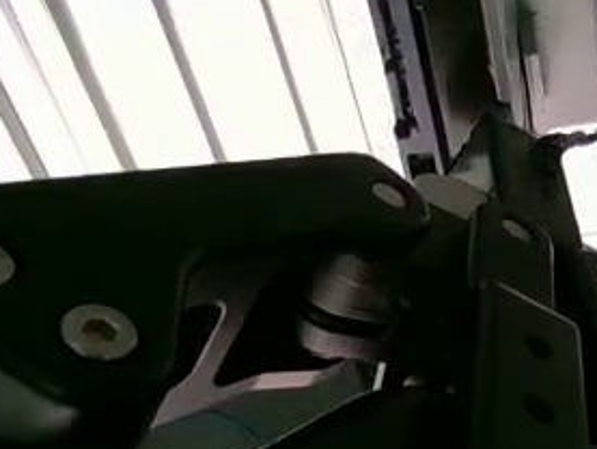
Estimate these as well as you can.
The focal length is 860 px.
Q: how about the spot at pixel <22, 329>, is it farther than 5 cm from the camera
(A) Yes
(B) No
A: (A) Yes
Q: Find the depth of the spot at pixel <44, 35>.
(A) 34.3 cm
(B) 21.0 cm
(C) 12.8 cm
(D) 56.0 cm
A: (A) 34.3 cm
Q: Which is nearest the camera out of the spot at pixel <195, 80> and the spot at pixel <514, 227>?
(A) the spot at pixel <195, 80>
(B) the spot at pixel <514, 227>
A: (B) the spot at pixel <514, 227>
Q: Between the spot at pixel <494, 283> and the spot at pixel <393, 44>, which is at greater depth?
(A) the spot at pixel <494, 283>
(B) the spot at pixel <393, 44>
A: (B) the spot at pixel <393, 44>
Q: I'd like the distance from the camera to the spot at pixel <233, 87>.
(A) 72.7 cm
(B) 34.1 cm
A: (B) 34.1 cm
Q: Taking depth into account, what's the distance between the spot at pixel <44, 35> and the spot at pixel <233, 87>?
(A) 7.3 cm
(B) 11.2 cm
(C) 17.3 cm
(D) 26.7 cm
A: (A) 7.3 cm
